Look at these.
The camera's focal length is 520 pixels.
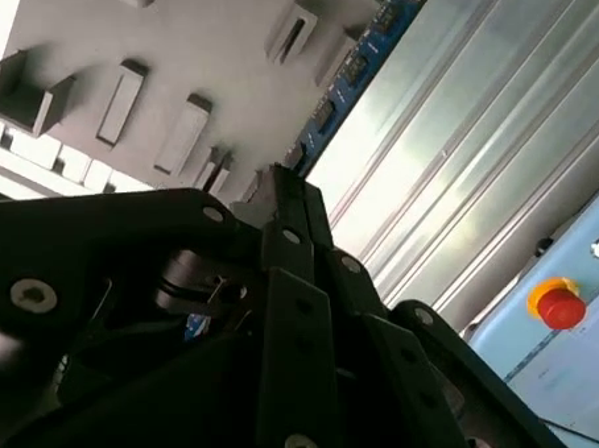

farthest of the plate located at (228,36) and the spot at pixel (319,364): the plate located at (228,36)
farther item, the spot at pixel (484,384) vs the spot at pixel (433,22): the spot at pixel (433,22)
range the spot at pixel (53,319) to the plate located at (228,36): 12 inches
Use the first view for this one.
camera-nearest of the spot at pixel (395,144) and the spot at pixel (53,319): the spot at pixel (53,319)
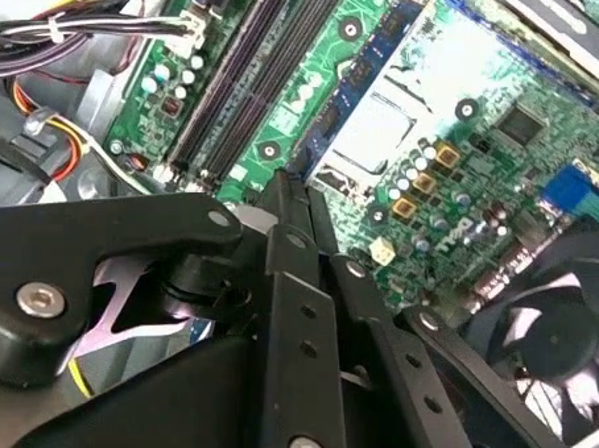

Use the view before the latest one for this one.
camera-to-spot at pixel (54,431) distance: 2 inches
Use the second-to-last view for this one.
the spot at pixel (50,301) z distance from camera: 3 inches
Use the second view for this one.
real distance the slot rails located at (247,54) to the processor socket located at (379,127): 3 inches
